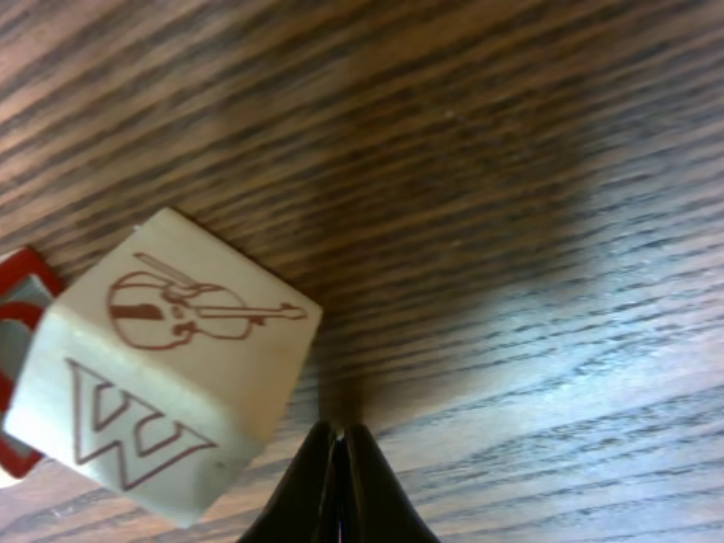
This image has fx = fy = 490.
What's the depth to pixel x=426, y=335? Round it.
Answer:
8 centimeters
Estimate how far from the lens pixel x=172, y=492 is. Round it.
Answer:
7 centimeters
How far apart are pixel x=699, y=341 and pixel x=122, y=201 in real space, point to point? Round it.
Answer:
9 centimeters
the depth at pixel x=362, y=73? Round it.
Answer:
6 centimeters
